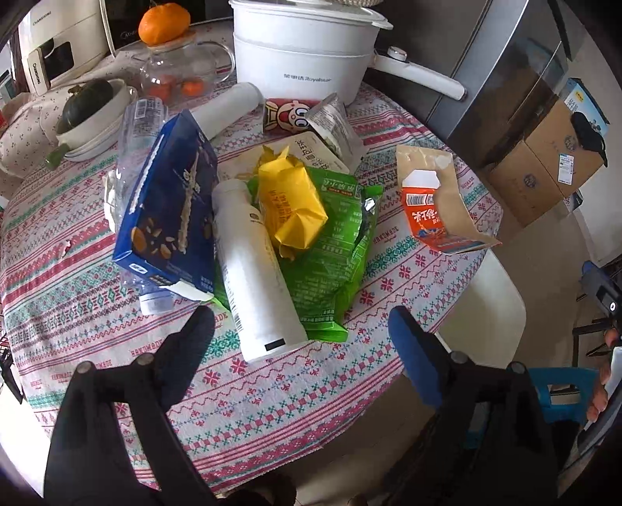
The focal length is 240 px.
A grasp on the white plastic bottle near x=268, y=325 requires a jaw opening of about 44 mm.
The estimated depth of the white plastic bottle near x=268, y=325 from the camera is 156 mm.
